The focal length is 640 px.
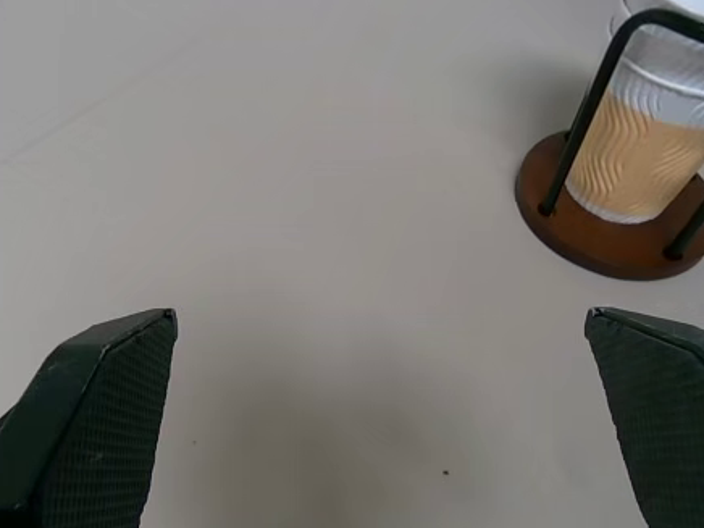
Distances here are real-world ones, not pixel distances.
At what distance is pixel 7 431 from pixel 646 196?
0.978ft

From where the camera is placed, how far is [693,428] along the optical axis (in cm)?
7.7

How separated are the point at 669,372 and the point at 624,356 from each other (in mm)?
13

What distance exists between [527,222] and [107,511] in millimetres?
289

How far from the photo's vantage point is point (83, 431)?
6.6 centimetres

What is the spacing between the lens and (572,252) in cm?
31.3

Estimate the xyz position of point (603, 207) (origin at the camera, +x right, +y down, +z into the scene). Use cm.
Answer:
(12.1, -2.7, 31.6)

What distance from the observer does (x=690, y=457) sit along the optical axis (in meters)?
0.077

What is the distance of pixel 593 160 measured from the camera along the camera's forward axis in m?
0.302

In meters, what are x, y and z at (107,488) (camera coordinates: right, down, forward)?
(-0.028, 0.026, 0.071)

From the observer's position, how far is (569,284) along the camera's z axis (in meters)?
0.310

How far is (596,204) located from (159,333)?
0.270m

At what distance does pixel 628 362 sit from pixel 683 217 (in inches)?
10.35

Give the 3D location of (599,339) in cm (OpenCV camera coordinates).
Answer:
(3.9, 1.2, 10.3)

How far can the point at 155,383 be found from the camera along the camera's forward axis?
0.303 feet

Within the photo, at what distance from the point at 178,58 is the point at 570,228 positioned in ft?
0.864

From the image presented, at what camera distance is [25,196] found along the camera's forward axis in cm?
33.1

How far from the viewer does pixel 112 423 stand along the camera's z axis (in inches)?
2.90
